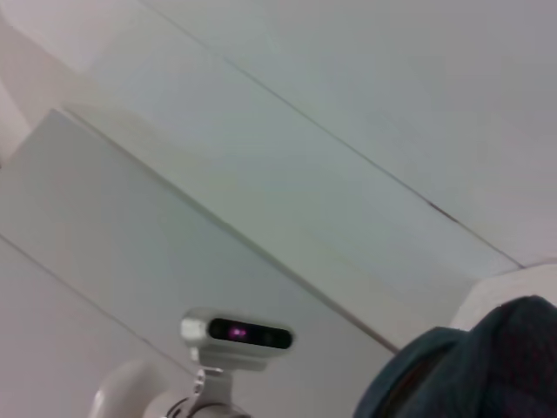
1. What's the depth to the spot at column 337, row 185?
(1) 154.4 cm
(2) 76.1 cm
2
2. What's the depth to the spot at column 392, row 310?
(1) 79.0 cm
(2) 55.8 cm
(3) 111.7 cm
3
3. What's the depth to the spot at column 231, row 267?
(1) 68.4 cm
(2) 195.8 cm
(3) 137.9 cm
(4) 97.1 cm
3
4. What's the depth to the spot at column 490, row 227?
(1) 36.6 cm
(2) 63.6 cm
2
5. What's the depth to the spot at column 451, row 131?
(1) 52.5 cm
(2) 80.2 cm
1
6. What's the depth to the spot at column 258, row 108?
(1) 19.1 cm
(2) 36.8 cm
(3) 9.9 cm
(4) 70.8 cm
4
